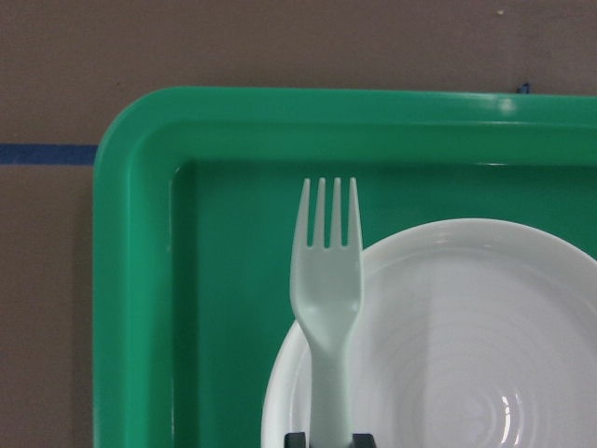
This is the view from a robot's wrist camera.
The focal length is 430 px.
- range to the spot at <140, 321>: 17.2 centimetres
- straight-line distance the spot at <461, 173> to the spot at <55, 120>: 19.2 centimetres
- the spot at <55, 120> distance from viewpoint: 19.9 centimetres
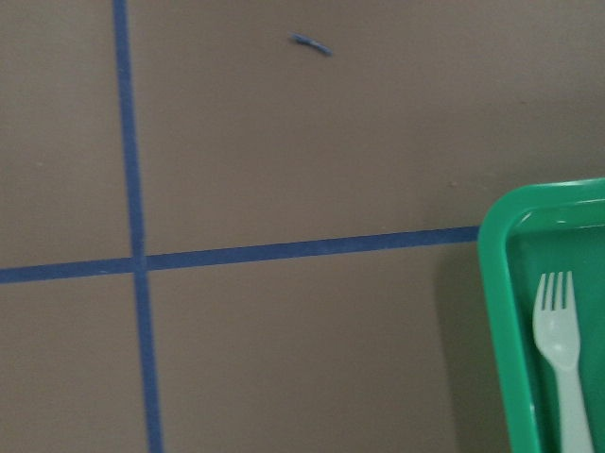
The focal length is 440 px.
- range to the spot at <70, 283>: 28.7 centimetres
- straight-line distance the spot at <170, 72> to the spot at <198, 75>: 2.0 centimetres
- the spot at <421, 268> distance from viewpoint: 27.5 centimetres
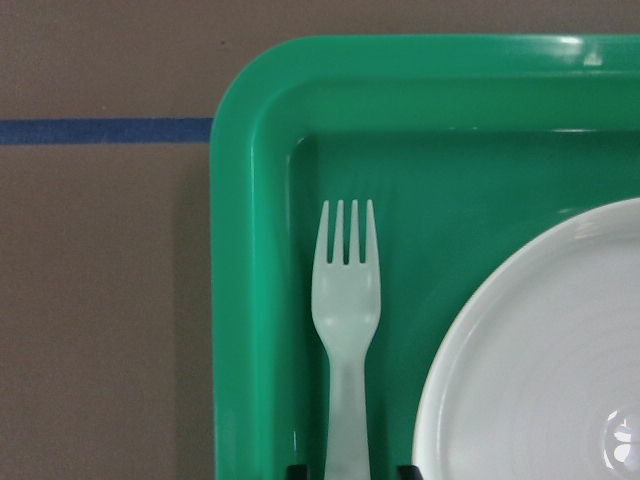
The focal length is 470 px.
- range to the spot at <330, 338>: 16.2 centimetres
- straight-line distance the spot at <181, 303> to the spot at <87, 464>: 7.1 centimetres
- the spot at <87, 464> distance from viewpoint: 17.6 centimetres
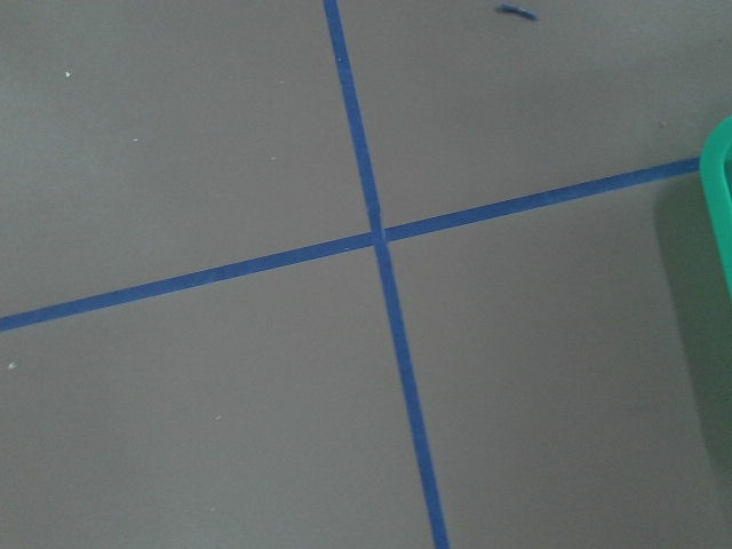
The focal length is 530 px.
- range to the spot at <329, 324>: 37.1 centimetres
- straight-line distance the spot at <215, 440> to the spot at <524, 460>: 21.3 centimetres
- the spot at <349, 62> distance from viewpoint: 38.0 centimetres
